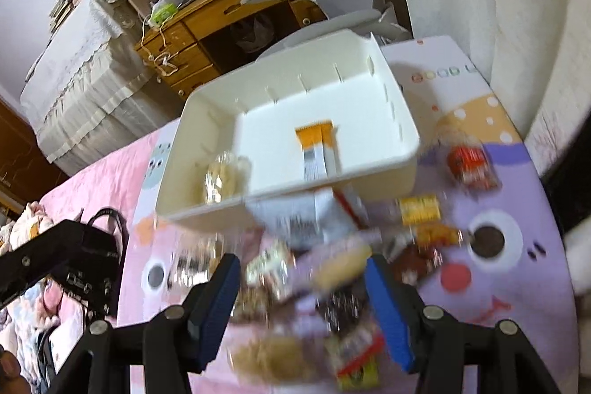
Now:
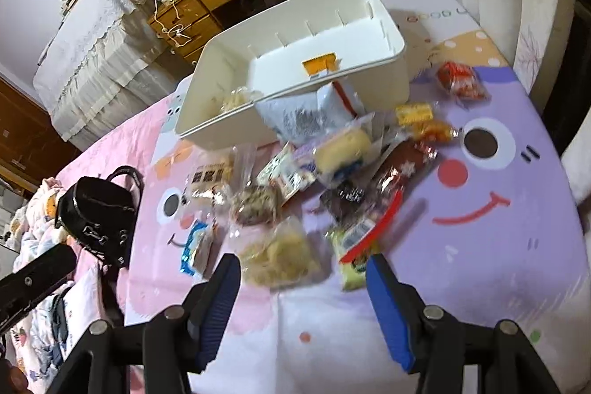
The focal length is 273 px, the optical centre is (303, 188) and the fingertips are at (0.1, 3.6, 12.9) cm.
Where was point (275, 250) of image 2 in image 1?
[268, 356]
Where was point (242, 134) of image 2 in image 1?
[229, 221]
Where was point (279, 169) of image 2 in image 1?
[271, 267]
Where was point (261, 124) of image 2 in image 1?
[250, 215]
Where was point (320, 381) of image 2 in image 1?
out of view
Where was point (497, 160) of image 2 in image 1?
[502, 262]
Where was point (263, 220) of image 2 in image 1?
[255, 321]
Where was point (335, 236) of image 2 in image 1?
[331, 345]
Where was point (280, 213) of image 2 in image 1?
[273, 315]
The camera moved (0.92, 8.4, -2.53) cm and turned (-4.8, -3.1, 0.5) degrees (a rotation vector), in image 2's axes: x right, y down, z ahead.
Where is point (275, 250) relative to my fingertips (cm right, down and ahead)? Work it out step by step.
Same point in image 1: (268, 356)
Lens distortion: too large to triangulate
Depth ≈ 26.1 cm
Right of the camera ≈ -2.7 cm
Down from the camera ≈ 6.1 cm
Offset = (right, down, depth) − fingertips = (-2.7, 6.1, 26.1) − (0.1, 3.6, 12.9) = (-2.8, 2.5, 13.2) cm
Would the fingertips close on that exact spot? no
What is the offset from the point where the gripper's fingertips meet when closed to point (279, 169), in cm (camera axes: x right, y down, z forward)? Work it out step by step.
Same point in image 1: (271, 267)
Lens distortion: small
Corrected for the turn = (271, 267) rotated by (4.8, 3.1, -0.5) degrees = (287, 243)
Disparity in y = 243 − 169 = 74 px
Pixels from centre = 243 − 188 = 55 px
Depth = (focal length × move down − pixels from centre × move ahead) ÷ disparity = (273 × 8.4 − 55 × (-2.53)) ÷ 74 = (2293.2 − (-139.15)) ÷ 74 = 2432.35 ÷ 74 = 32.9 cm
Right of the camera = (x − centre x) × depth ÷ focal length = (279 − 303) × 32.9 ÷ 273 = -2.9 cm
Down from the camera = (y − centre y) × depth ÷ focal length = (169 − 188) × 32.9 ÷ 273 = -2.3 cm
Offset = (right, down, depth) − fingertips = (-2.9, -2.3, 32.9) − (0.1, 3.6, 12.9) = (-3.0, -5.9, 20.0) cm
Would the fingertips close on that exact spot? no
